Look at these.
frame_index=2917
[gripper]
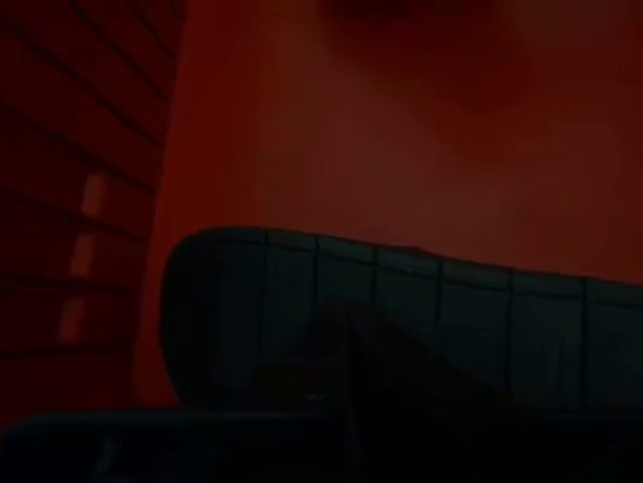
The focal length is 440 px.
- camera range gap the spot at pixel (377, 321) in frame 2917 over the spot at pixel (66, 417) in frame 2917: 0.056 meters.
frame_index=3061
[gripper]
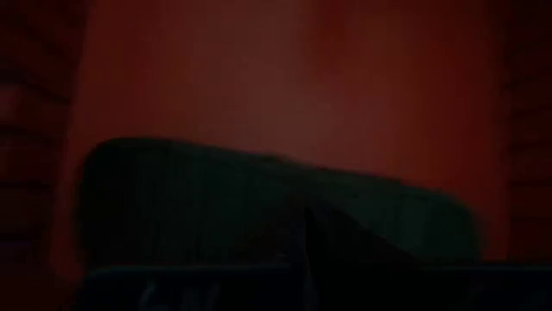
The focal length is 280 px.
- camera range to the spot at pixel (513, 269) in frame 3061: 0.035 meters.
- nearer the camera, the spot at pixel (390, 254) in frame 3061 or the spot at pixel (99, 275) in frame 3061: The spot at pixel (99, 275) in frame 3061.
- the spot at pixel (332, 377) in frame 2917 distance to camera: 0.065 meters.
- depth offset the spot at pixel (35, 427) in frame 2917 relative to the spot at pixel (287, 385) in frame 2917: -0.028 meters.
